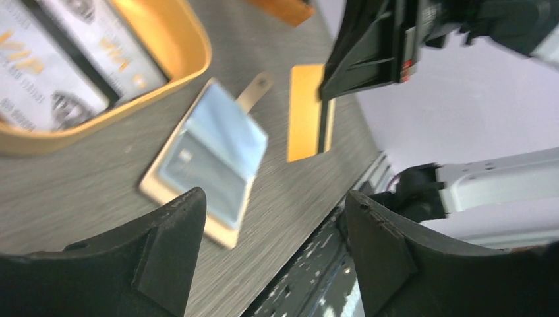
How far past the fingertips, in the pointing direction, is the orange-gold credit card near column 311, row 111? Roughly is fine. Don't use digits.
Answer: eleven centimetres
Should the end effector go left or right so it's aligned with the orange-gold credit card near column 311, row 111?
Answer: right
